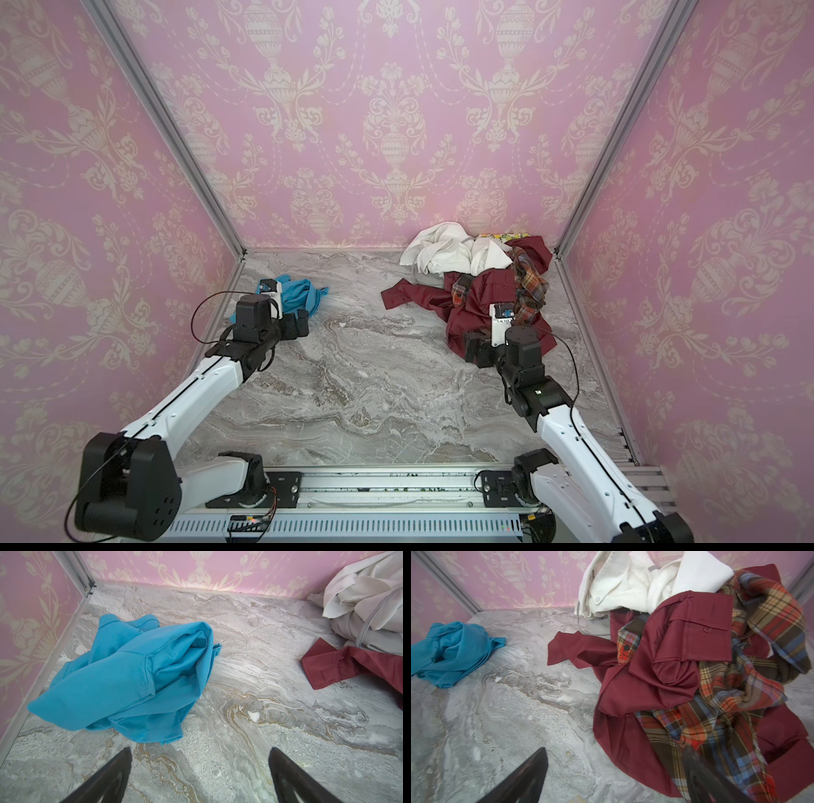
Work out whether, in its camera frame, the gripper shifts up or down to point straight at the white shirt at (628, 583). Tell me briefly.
Up in the wrist-cam view.
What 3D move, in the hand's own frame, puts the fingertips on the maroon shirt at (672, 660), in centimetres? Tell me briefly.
8.8 centimetres right, 1.1 centimetres up and 12.9 centimetres forward, gripper frame.
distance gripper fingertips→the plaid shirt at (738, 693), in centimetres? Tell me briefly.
16.1 centimetres.
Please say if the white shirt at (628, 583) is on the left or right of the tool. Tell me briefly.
Right, as far as I can tell.
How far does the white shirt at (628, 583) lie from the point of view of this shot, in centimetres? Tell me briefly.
I'd estimate 27.6 centimetres.
